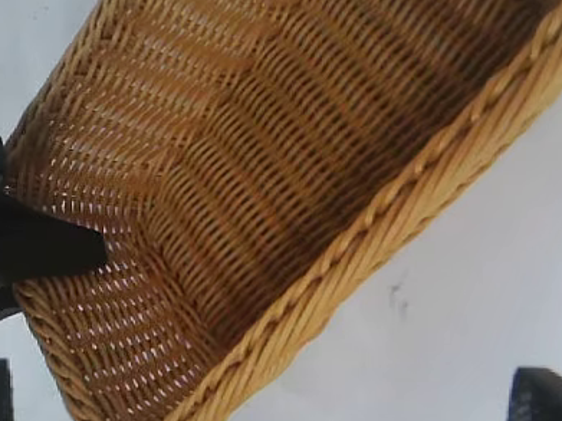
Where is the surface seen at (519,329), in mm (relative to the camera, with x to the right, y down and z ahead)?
(91, 45, 284)

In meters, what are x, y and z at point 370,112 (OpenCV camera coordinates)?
(0.039, -0.043, 0.328)

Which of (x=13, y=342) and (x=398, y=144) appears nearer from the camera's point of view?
(x=398, y=144)

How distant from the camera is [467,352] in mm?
294

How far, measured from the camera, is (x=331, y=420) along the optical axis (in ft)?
1.064

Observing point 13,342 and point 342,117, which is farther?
point 13,342

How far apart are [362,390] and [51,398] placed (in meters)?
0.213

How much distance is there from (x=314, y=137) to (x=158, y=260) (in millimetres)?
108

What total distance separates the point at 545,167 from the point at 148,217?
0.205 meters

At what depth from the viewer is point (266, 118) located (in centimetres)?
36.1

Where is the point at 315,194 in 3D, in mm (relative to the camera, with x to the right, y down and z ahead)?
(16, -7, 340)

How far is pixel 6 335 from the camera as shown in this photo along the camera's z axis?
0.469m

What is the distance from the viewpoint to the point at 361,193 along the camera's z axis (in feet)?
1.071

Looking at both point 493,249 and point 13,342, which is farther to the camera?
point 13,342

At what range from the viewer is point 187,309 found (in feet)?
1.218

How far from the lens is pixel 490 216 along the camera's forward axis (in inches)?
11.65

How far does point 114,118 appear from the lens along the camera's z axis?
35.7 cm

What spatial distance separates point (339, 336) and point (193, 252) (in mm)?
93

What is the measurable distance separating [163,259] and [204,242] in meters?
0.028

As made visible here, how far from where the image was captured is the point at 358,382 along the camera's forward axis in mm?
319

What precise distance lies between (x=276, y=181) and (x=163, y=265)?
8.0 cm
